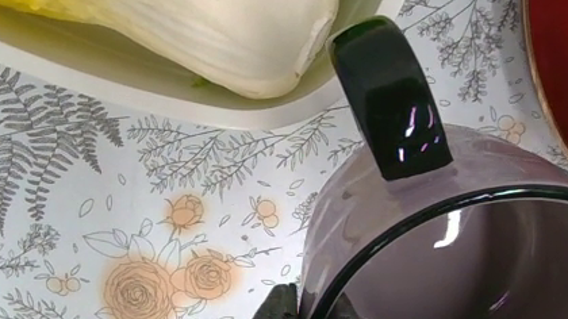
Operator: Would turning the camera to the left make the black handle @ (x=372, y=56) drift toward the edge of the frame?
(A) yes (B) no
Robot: A
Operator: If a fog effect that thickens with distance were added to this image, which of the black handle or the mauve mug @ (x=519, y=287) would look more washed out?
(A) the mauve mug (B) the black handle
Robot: A
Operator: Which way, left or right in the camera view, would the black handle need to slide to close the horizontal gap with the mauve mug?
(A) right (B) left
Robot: A
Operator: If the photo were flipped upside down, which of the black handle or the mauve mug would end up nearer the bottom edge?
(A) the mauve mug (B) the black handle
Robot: B
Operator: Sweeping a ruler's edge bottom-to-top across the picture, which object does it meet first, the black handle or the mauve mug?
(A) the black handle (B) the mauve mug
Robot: B
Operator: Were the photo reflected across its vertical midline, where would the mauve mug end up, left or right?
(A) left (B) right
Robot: A
